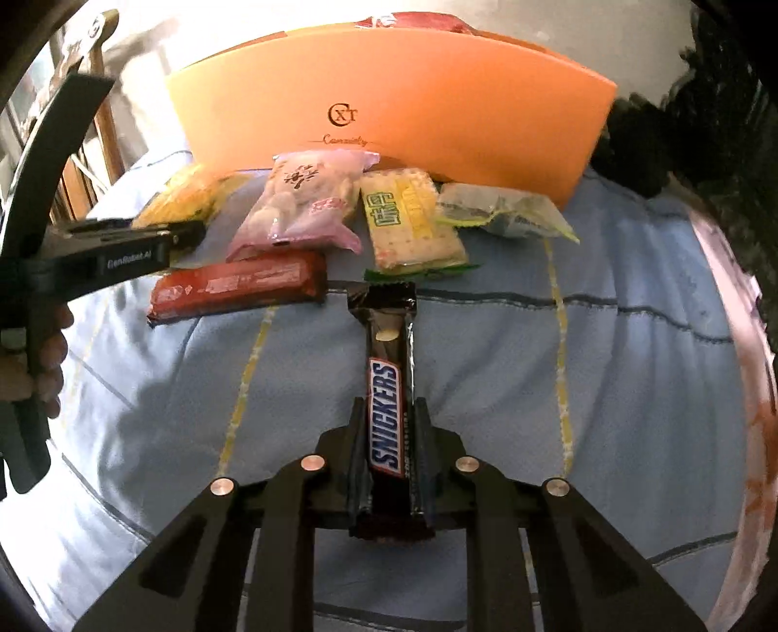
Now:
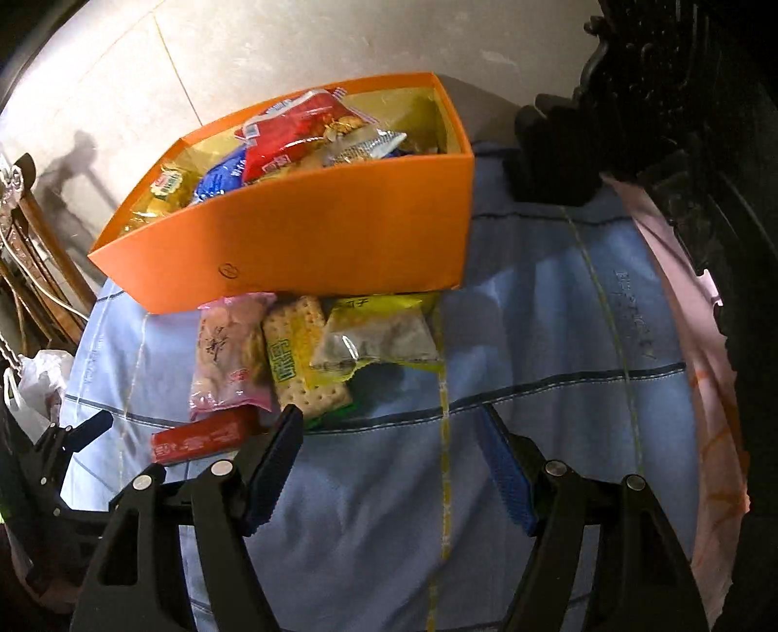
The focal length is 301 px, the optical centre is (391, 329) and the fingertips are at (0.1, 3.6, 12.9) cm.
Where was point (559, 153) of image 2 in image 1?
[643, 143]
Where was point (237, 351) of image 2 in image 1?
[327, 187]
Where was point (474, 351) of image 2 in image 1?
[582, 262]
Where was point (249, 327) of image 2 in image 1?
[344, 174]
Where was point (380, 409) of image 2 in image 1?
[492, 286]
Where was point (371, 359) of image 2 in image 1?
[508, 213]
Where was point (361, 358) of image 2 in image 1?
[497, 209]
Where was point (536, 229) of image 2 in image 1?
[616, 197]
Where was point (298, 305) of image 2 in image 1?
[404, 171]
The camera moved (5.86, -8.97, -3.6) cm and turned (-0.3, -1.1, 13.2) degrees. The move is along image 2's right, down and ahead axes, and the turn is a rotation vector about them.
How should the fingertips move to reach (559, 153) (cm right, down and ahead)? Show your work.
In image 1: (643, 143)
Lens distortion: too large to triangulate
Depth ≈ 21.1 cm
Right of the camera ≈ 15.6 cm
Down from the camera ≈ -16.3 cm
From the fingertips = (right, down, depth) - fingertips = (15.6, -16.3, 21.1) - (0.1, 3.6, 12.9) = (15.5, -19.9, 8.2) cm
Would the fingertips close on that exact spot? no
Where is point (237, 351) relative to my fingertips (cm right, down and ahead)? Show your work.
In image 1: (327, 187)
Lens distortion: too large to triangulate
Depth ≈ 19.3 cm
Right of the camera ≈ -10.9 cm
Down from the camera ≈ 1.6 cm
From the fingertips = (right, down, depth) - fingertips = (-10.9, 1.6, 19.3) - (0.1, 3.6, 12.9) = (-11.0, -2.0, 6.4) cm
Would the fingertips close on that exact spot? no
